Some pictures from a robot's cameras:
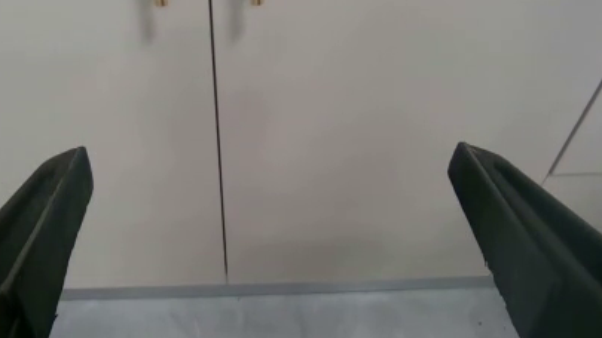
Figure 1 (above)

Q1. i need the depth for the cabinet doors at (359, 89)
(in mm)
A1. 468 millimetres

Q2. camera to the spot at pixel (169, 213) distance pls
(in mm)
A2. 547 millimetres

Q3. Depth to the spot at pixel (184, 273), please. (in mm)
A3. 626 millimetres

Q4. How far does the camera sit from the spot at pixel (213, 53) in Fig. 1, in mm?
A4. 422 millimetres

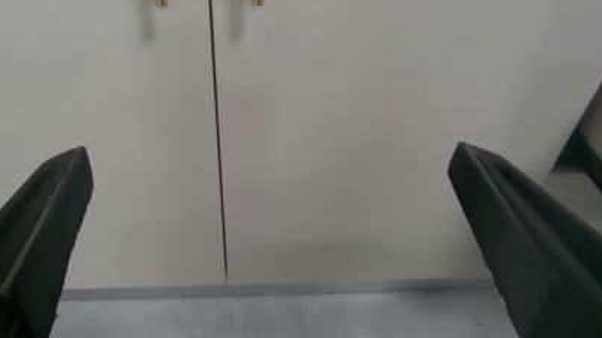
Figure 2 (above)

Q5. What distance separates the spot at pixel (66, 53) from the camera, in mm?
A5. 401 millimetres

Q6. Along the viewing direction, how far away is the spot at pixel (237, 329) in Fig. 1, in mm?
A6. 715 millimetres

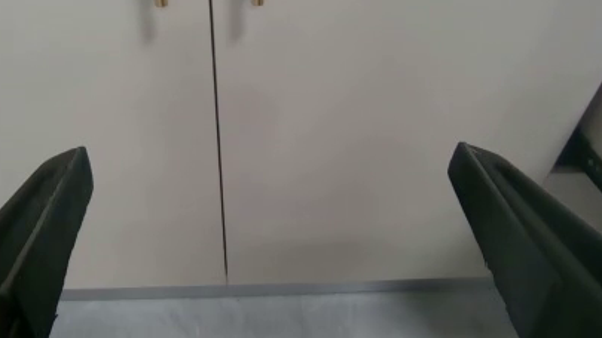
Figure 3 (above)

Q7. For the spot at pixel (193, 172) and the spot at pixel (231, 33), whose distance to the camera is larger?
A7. the spot at pixel (193, 172)

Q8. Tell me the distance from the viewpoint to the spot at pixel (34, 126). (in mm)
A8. 446 millimetres

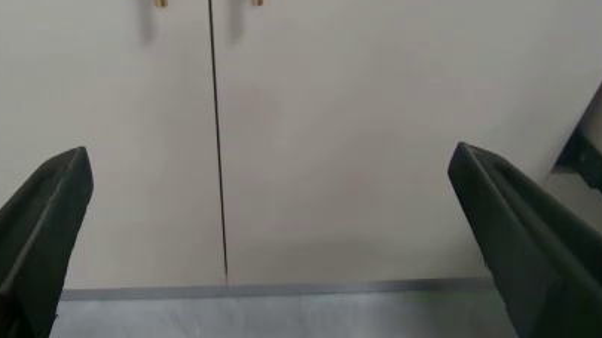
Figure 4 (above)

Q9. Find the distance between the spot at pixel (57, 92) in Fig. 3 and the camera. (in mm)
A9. 424 millimetres

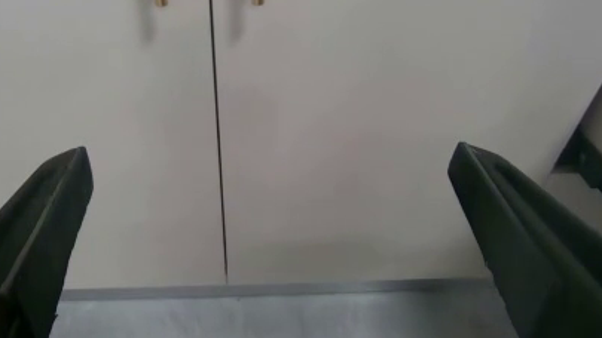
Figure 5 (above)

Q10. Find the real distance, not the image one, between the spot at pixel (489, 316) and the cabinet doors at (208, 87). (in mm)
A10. 591 millimetres

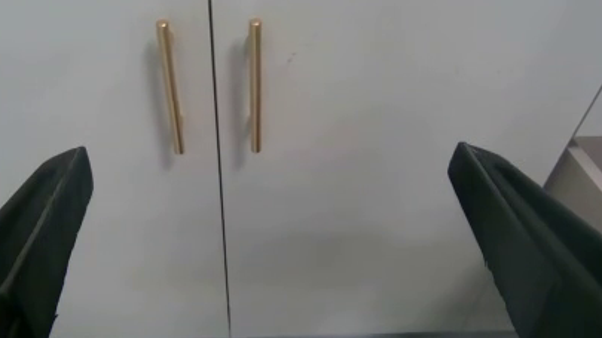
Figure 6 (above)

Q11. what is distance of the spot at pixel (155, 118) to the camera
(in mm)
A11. 517 millimetres

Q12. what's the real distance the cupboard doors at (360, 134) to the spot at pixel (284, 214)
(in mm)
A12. 157 millimetres

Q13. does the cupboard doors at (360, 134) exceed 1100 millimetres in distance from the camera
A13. no

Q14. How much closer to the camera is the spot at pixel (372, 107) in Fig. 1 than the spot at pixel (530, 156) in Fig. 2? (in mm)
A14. 77 millimetres

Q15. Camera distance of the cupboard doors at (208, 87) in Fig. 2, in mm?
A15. 442 millimetres

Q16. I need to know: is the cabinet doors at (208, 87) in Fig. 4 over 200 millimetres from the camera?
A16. yes

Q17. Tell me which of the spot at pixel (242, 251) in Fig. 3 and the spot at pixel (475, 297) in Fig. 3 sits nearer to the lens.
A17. the spot at pixel (242, 251) in Fig. 3

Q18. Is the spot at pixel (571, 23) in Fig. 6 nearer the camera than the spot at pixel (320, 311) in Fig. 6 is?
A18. yes

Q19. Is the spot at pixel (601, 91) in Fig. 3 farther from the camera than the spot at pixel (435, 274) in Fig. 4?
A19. no

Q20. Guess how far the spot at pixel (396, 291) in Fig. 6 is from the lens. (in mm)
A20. 803 millimetres

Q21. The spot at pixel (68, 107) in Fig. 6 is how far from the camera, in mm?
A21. 494 millimetres

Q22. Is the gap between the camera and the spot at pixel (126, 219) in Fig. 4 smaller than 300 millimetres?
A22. no

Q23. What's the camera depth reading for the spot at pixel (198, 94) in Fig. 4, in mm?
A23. 444 millimetres

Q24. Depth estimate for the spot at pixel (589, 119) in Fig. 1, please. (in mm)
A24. 540 millimetres

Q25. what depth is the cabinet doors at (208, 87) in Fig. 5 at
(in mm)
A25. 441 millimetres

